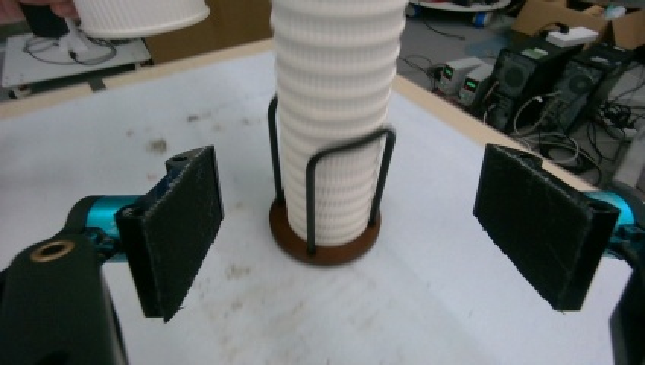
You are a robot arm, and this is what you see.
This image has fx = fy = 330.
Tell me how far it is between the spot at pixel column 172, row 306 and the spot at pixel column 224, row 126. Measure in m. Digits only.

0.383

Now find how far the spot at pixel column 125, row 213 is from the spot at pixel column 49, row 137. Measure in m. Digits only.

0.463

The spot at pixel column 224, row 126 — depth, in m? Digits only.

0.434

How much farther than the spot at pixel column 125, row 213 is the spot at pixel column 517, row 157 from the camera, in m? Digits only.

0.026

